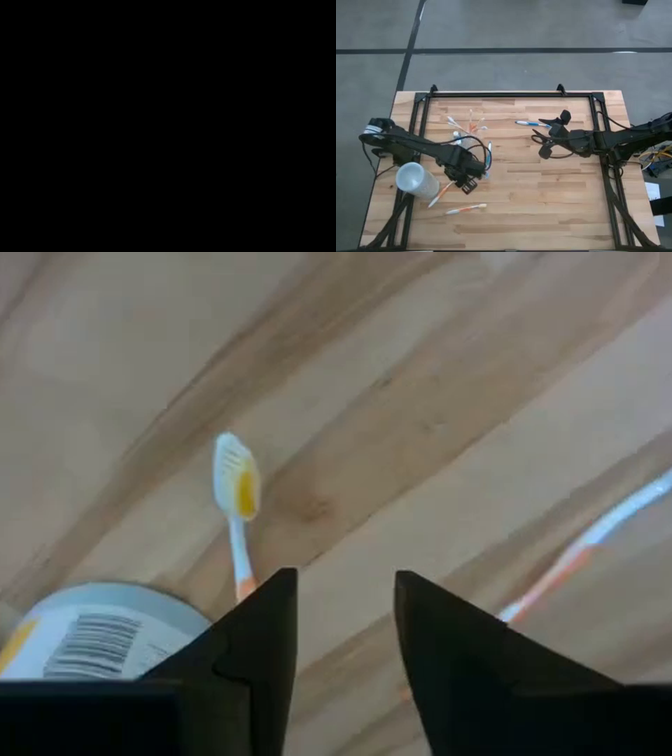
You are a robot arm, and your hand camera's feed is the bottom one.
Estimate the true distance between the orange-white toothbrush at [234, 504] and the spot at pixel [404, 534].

7.0 centimeters

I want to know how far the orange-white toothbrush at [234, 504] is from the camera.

17.0 centimeters

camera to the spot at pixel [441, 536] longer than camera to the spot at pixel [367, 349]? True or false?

true

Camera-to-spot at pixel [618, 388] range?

16.3 centimeters

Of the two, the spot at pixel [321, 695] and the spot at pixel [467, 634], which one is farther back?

the spot at pixel [321, 695]

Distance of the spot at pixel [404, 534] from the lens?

18.9 centimeters

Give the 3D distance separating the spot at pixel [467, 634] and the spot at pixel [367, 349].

10.7 centimeters

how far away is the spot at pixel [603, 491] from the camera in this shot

18.5 centimeters

